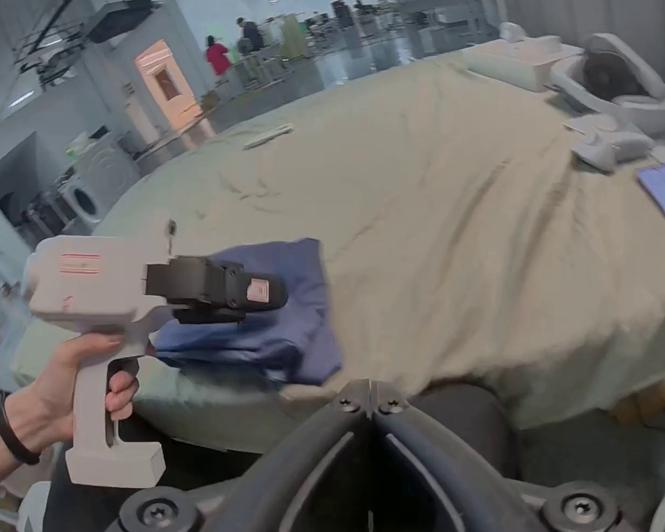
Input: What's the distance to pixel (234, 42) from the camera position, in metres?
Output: 5.56 m
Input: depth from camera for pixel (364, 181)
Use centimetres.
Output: 46 cm
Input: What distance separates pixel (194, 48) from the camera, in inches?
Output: 220 in
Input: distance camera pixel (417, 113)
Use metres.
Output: 0.58 m
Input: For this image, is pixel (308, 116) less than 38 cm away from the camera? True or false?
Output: false
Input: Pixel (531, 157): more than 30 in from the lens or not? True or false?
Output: false
